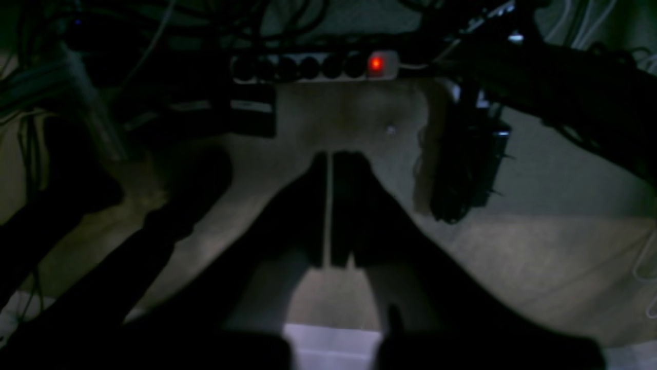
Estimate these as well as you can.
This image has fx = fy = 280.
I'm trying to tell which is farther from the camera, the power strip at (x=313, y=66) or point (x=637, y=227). Point (x=637, y=227).
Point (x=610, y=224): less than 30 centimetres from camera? Nope.
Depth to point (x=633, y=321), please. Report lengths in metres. 0.874 metres.
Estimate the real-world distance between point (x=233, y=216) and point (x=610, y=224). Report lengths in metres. 1.009 metres.
